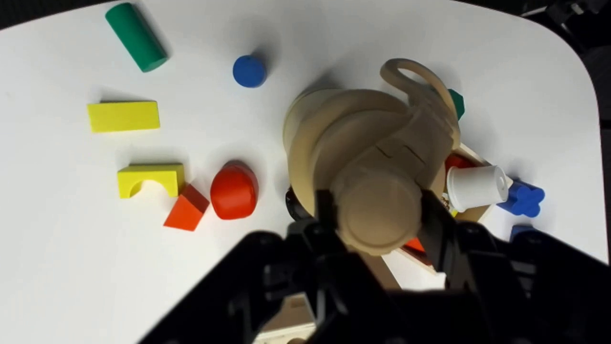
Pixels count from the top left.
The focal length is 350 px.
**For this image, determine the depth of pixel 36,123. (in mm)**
375 mm

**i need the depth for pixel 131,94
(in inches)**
14.8 in

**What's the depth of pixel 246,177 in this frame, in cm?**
36.8 cm

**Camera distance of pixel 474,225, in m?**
0.128 m

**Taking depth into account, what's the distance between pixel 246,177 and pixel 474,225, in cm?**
27.2 cm

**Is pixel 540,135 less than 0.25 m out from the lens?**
no

